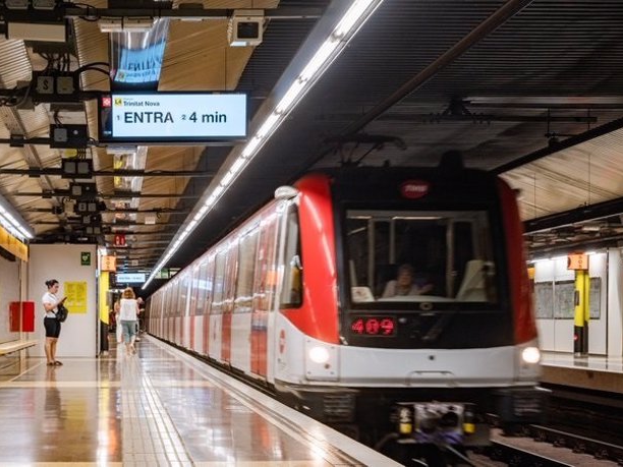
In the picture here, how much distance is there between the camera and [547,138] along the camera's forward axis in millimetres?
18054

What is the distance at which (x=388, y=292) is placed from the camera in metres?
8.25

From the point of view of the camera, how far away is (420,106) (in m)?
15.0

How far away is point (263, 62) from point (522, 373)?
5.62m

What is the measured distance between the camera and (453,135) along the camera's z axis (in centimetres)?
1781

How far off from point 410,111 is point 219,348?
4.97 metres

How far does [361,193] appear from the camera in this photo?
852cm

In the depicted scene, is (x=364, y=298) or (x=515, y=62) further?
(x=515, y=62)

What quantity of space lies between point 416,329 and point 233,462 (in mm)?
2441

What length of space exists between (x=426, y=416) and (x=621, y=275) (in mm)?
18998

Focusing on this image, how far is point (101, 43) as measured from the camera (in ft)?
35.7

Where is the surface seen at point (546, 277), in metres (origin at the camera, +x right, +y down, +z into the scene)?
(7.18, 1.34, 28.99)

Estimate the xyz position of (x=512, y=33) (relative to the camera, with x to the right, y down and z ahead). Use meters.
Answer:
(2.31, -2.31, 10.91)

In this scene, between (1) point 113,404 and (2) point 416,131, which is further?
(2) point 416,131

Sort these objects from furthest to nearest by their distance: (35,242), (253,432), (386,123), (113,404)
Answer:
(35,242) > (386,123) > (113,404) > (253,432)

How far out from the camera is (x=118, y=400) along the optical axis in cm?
1046

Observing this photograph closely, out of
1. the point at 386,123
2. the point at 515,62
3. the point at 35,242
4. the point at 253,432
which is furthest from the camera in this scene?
the point at 35,242

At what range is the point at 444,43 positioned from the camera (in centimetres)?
1138

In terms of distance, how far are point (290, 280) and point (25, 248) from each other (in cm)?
1392

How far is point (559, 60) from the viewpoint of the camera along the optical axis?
1214 cm

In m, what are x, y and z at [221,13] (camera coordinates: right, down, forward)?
(-0.80, -1.95, 8.40)

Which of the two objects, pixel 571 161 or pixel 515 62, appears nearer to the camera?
pixel 515 62

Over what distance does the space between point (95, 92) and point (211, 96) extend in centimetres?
121
